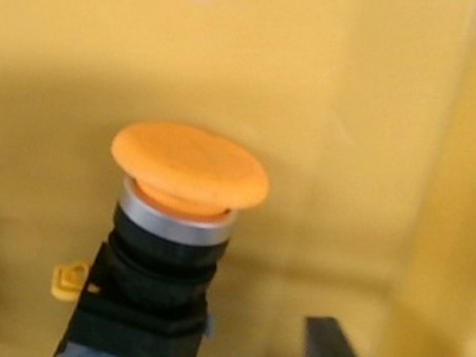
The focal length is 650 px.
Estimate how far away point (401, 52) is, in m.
0.167
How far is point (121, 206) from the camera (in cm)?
15.3
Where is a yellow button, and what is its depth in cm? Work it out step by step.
Pixel: (191, 171)
Opposite edges: (115, 156), (268, 187)
Size in pixels = √((268 - 115)² + (187 - 156)²) = 156 px
True size ≈ 3.8 cm
Distance from the camera = focal length · true size / size in pixels = 650 · 3.8 / 156 = 15.8 cm
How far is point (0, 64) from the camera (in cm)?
17.6
